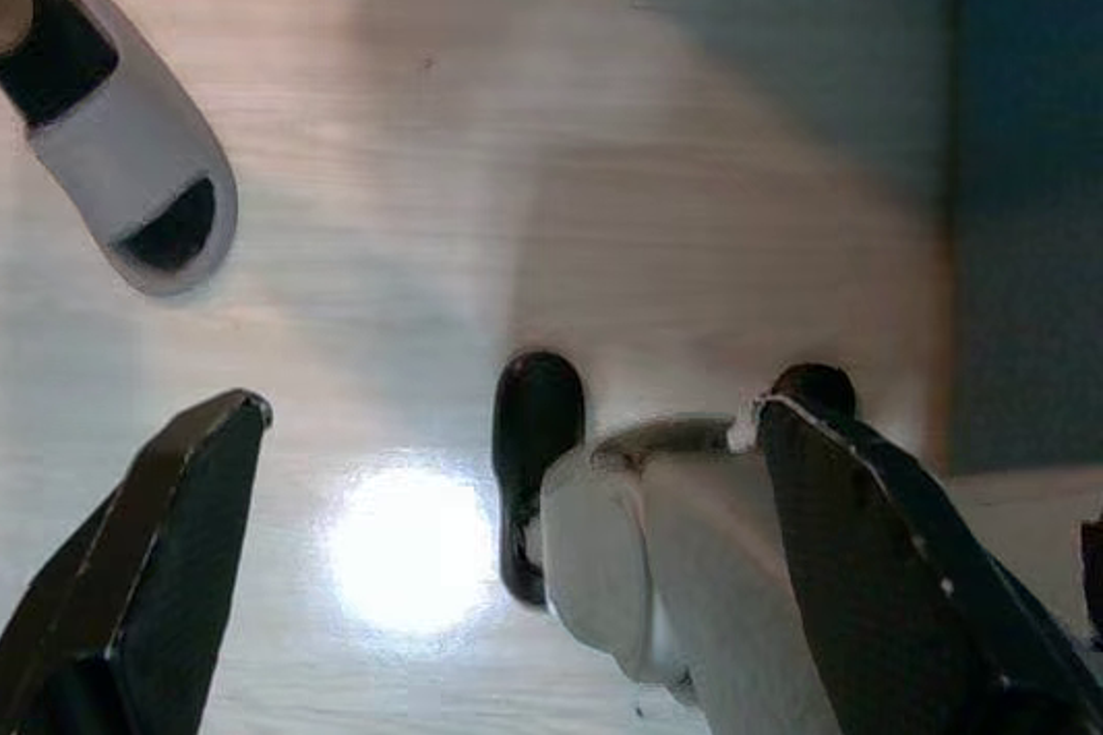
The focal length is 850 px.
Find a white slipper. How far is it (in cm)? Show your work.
Pixel: (135, 143)
Endpoints: (47, 167), (174, 81)
Size in pixels = √((174 − 47)² + (167 − 81)²) = 153 px
Real size ≈ 10.6 cm
Depth = focal length × real size ÷ size in pixels = 850 × 10.6 ÷ 153 = 58.9 cm
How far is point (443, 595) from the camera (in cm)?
63.5
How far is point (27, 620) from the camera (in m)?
0.069
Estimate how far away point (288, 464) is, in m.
0.626
